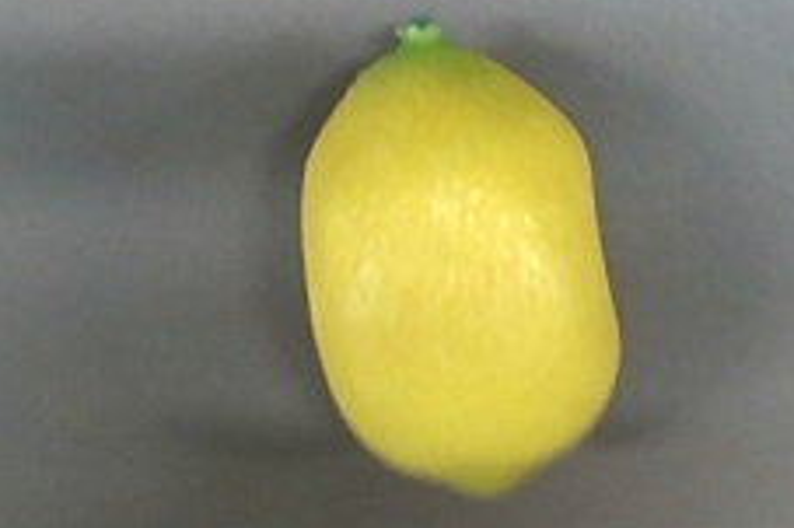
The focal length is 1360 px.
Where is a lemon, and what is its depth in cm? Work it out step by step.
Location: (463, 270)
Endpoints: (304, 283), (601, 235)
Apparent span = √((601 - 304)² + (283 - 235)²) = 301 px
Actual span ≈ 5.7 cm
Distance from the camera = focal length · actual span / apparent span = 1360 · 5.7 / 301 = 25.8 cm
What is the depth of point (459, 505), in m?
0.318
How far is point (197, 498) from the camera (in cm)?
31.9
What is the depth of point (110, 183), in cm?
30.3
